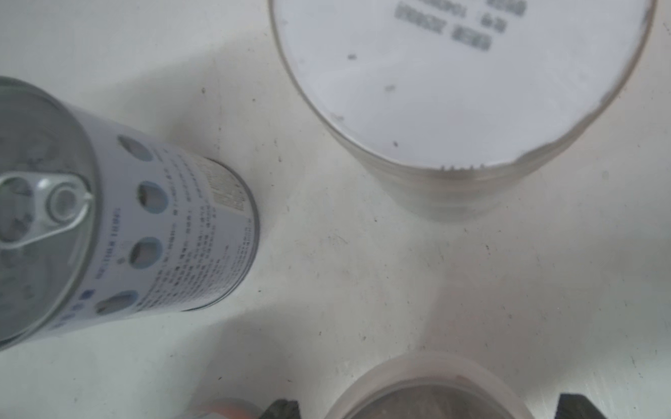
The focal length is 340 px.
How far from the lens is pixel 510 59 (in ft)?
0.215

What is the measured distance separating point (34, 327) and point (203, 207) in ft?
0.182

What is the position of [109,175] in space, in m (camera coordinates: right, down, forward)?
(-0.063, -0.009, 0.114)

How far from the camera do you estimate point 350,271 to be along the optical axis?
16.9cm

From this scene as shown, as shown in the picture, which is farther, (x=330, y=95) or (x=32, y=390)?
(x=32, y=390)

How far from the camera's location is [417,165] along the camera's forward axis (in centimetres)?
7.0

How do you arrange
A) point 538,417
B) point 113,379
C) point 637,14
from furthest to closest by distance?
point 113,379 → point 538,417 → point 637,14

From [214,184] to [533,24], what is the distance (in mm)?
136

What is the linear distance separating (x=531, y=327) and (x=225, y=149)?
176mm

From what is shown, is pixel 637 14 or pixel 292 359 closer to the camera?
pixel 637 14

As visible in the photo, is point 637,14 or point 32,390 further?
point 32,390

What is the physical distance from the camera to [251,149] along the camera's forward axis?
0.191 m

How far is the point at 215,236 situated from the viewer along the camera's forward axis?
15.4 centimetres

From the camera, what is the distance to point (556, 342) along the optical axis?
13.8 cm

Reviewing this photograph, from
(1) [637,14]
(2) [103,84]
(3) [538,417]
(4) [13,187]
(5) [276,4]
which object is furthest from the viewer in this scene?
(2) [103,84]

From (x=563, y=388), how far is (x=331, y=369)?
0.109 metres

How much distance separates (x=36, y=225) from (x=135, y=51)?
0.136 metres

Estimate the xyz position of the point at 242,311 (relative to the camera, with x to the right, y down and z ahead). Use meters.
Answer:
(-0.044, 0.049, 0.183)

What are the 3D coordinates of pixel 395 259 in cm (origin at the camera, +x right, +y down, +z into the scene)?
(3.1, 2.3, 16.3)

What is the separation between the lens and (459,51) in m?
0.069

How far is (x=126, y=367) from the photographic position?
0.645ft

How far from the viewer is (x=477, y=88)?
0.067 m

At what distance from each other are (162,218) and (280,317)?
75mm
